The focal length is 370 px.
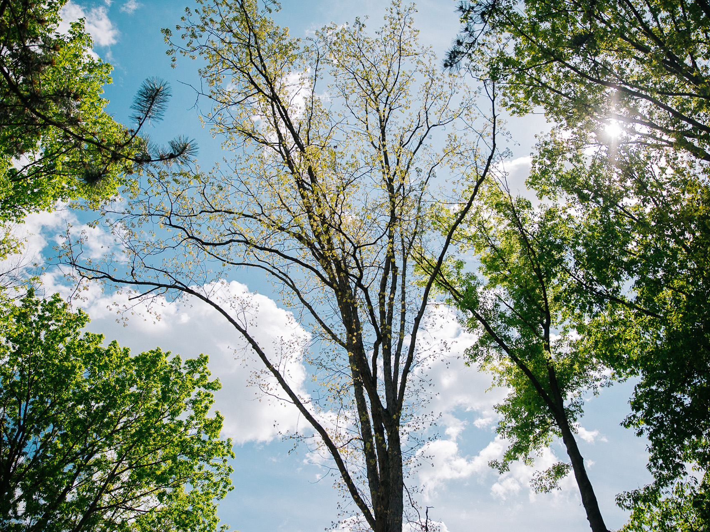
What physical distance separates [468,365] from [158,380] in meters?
12.0

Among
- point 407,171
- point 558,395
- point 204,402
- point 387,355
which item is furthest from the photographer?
point 204,402

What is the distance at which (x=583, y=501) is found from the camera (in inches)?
369

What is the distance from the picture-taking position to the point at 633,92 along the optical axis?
7.44 meters

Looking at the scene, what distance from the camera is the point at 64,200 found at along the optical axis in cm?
1268

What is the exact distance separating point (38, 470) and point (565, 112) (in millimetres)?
18131

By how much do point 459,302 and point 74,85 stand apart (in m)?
12.9

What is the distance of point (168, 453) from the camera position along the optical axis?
1410 centimetres

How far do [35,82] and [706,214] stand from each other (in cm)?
1096

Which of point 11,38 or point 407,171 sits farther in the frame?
point 407,171

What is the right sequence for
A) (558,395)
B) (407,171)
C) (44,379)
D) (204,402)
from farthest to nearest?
(204,402)
(44,379)
(558,395)
(407,171)

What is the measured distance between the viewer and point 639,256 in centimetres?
892

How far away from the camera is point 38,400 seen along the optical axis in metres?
12.9

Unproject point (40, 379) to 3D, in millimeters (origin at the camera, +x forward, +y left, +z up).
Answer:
(12955, 10482, -3806)

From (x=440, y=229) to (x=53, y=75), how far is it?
10.0 meters

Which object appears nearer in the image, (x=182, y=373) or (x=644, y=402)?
(x=644, y=402)

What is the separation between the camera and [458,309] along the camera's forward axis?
12.8 metres

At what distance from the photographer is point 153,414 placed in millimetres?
14383

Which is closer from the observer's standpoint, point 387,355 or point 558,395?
point 387,355

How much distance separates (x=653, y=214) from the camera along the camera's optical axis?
25.8 ft

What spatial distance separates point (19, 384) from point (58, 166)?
730 cm

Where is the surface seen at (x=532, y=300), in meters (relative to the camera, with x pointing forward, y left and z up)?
(11.99, -5.84, -1.13)

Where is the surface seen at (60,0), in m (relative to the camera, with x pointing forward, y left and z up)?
(10.53, 7.97, 7.24)
